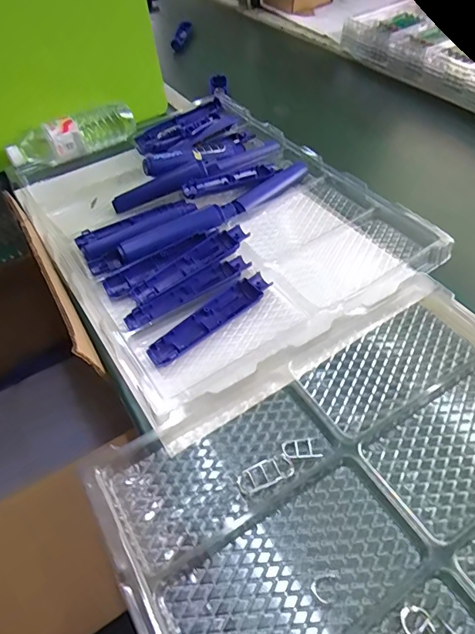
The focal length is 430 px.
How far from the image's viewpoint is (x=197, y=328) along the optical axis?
0.501m

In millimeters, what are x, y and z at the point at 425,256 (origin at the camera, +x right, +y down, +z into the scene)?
(238, -77, 549)

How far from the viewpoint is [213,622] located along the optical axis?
12.76 inches

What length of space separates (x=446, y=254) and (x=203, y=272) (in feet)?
1.012

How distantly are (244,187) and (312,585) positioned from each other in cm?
54.5

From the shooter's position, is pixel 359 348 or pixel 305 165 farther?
pixel 305 165

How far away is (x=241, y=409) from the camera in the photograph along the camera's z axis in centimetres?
43.5

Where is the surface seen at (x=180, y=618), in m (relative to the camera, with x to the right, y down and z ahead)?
(-0.043, 0.227, 0.326)

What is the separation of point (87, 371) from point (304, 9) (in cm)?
117.5

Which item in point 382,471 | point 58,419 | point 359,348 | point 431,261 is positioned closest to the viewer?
point 382,471

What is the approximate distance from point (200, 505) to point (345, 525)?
12.4cm

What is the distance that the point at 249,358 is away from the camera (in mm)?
450

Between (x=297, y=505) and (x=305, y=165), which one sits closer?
(x=297, y=505)

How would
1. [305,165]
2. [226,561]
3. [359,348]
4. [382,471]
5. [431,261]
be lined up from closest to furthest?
[226,561] < [382,471] < [359,348] < [431,261] < [305,165]

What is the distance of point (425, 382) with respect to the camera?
44.7 cm

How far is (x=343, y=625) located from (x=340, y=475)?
0.362ft

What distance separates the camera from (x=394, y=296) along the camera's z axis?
1.648ft

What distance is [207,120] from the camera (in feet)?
2.569

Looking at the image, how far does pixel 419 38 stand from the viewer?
937 mm

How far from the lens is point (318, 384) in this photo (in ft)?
1.473

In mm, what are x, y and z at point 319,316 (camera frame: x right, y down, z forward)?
(93, 0, 494)

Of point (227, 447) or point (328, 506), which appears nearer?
point (328, 506)

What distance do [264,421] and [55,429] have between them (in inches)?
23.70
